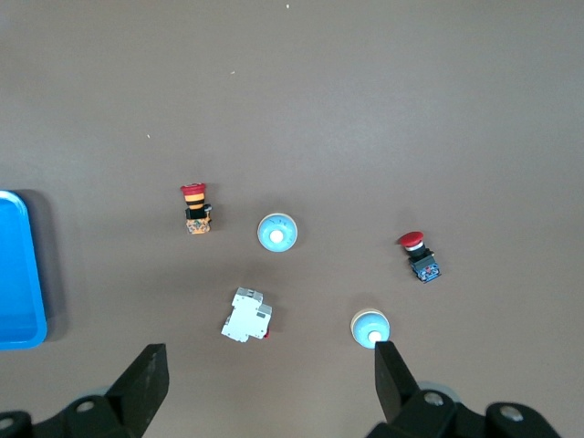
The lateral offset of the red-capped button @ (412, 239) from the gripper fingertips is 8.0in right.
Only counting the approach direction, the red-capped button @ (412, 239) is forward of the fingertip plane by 15.4in.
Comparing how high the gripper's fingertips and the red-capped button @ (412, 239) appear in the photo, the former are lower.
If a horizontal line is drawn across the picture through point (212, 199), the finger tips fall below it.
